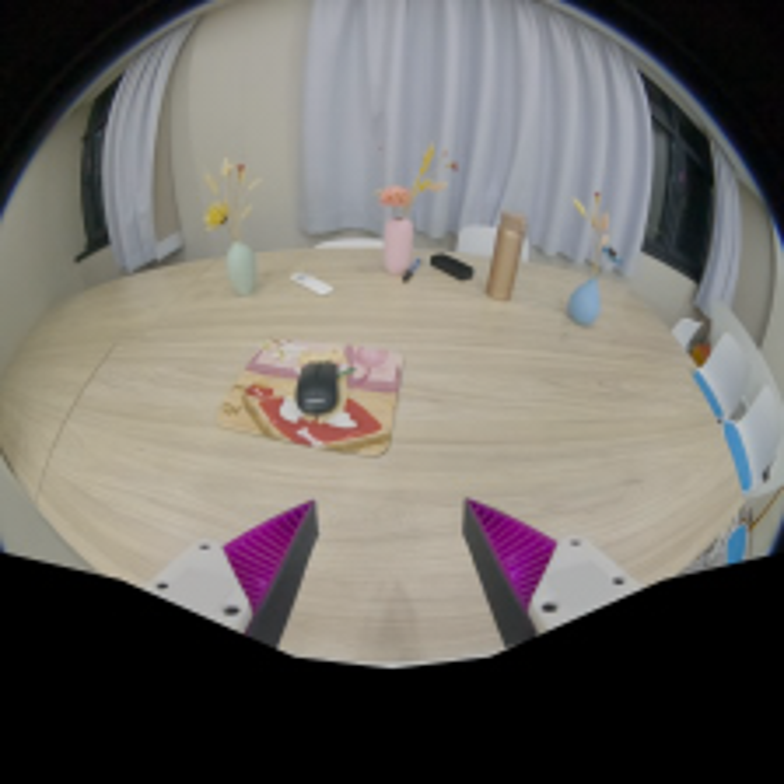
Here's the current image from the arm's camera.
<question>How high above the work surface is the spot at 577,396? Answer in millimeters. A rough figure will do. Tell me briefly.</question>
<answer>Relative to the work surface, the height of the spot at 577,396 is 0 millimetres.</answer>
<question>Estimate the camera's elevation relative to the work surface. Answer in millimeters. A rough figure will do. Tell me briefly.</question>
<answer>The lens's height over the work surface is 325 millimetres.</answer>
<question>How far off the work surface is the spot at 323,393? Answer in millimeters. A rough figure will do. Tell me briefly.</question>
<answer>Measured up from the work surface, the spot at 323,393 is at 33 millimetres.</answer>
